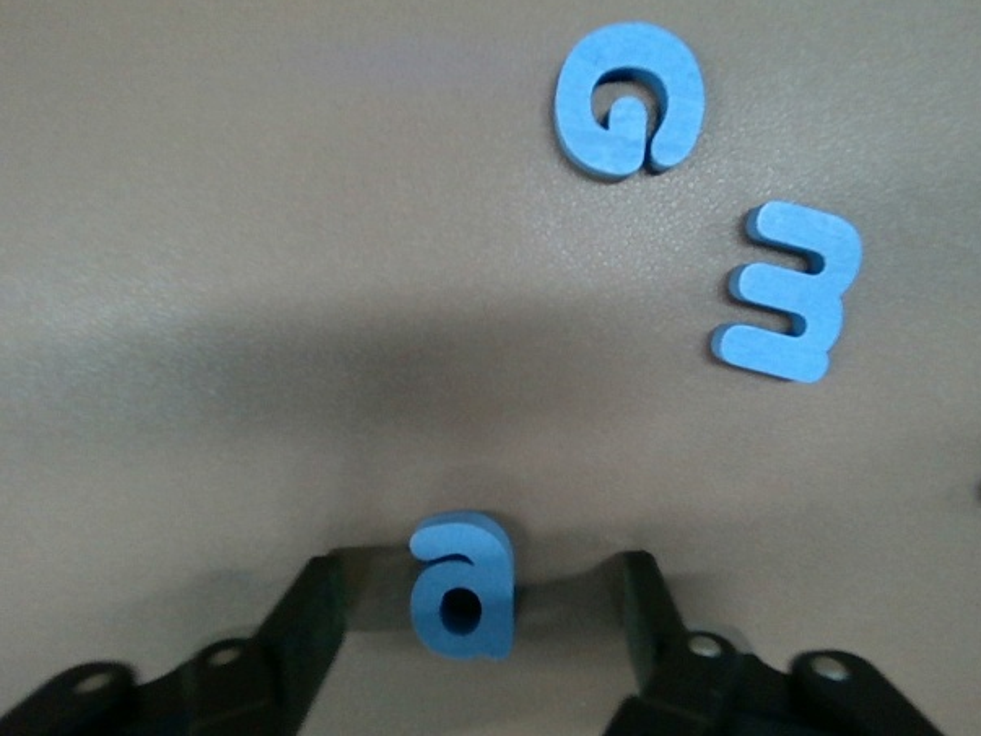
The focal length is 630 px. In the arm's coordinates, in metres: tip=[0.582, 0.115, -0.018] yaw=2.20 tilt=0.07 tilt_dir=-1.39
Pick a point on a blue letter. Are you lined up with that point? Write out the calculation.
Blue letter: at (464, 583)
Where the gripper would land: (482, 577)
Gap right in the image: about -0.001 m
Gap up in the image: about 0.008 m
Image right, in the arm's axes = (cos(yaw), sin(yaw)) = (cos(2.20), sin(2.20)) = (-0.589, 0.808)
Image up, in the arm's axes = (-sin(yaw), cos(yaw)) = (-0.808, -0.589)
Move = gap right * image right + gap up * image up = -0.001 * (-0.589, 0.808) + 0.008 * (-0.808, -0.589) = (-0.006, -0.006) m
Goal = tip + move = (0.582, 0.115) + (-0.006, -0.006) = (0.576, 0.109) m
Length of the move = sqrt((-0.006)^2 + (-0.006)^2) = 0.008 m
Lined up (within 0.02 m)? 0.008 < 0.02, so yes
